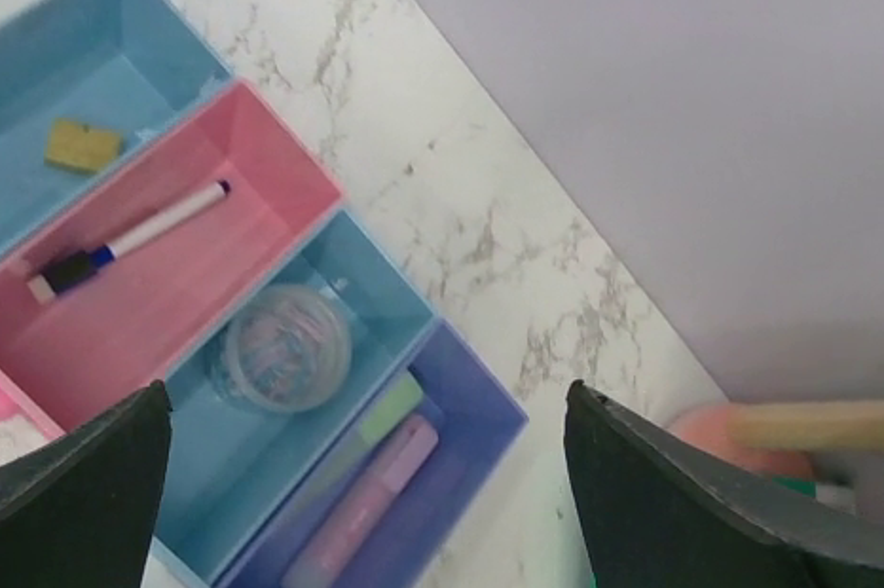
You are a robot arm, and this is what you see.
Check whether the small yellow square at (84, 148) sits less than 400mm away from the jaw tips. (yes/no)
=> yes
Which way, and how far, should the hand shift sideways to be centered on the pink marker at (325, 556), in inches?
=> 0.9in to the left to line up with the pink marker at (325, 556).
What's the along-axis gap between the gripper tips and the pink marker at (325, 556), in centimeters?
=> Around 6.5cm forward.
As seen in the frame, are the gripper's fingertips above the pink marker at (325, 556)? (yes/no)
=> Yes.
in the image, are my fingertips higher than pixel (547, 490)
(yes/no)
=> Yes.
